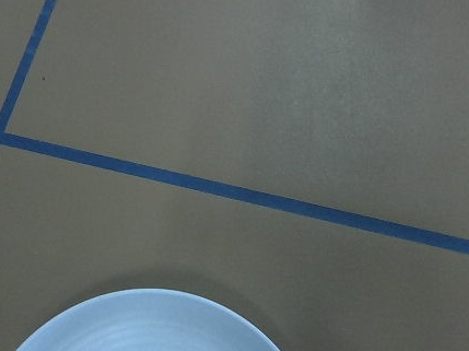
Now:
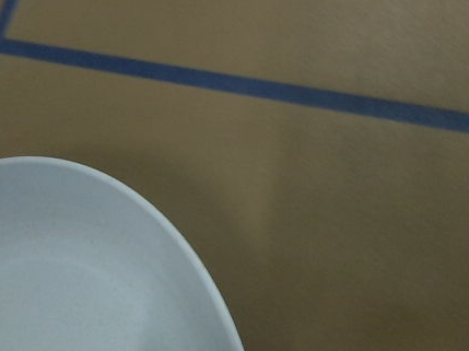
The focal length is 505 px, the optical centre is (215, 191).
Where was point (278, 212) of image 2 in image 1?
[198, 269]
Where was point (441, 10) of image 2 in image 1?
[308, 133]
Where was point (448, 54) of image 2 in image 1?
[311, 164]
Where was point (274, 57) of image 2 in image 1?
[199, 160]
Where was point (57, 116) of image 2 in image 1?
[46, 195]
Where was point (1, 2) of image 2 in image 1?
[1, 104]
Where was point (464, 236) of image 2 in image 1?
[312, 287]
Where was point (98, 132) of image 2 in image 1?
[76, 209]
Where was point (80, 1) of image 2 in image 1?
[61, 108]
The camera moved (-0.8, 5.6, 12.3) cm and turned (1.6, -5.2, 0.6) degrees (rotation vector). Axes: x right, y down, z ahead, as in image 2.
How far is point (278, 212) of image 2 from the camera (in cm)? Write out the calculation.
In image 1: (198, 269)
Lens distortion: small
Corrected for the turn = (198, 269) rotated by (-1.6, 5.2, -0.6) degrees = (245, 284)
Disparity in y = 284 - 212 = 72 px
Pixels from centre = 284 - 191 = 93 px
Depth = (focal length * move down - pixels from centre * move ahead) / disparity = (505 * 5.6 - 93 * 12.3) / 72 = (2828 - 1143.9) / 72 = 1684.1 / 72 = 23.4 cm
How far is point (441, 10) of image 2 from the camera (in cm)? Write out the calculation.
In image 1: (308, 133)
Lens distortion: small
Corrected for the turn = (308, 133) rotated by (-1.6, 5.2, -0.6) degrees = (355, 145)
Disparity in y = 145 - 10 = 135 px
Pixels from centre = 145 - 191 = -46 px
Depth = (focal length * move down - pixels from centre * move ahead) / disparity = (505 * 5.6 - (-46) * 12.3) / 135 = (2828 - (-565.8)) / 135 = 3393.8 / 135 = 25.1 cm
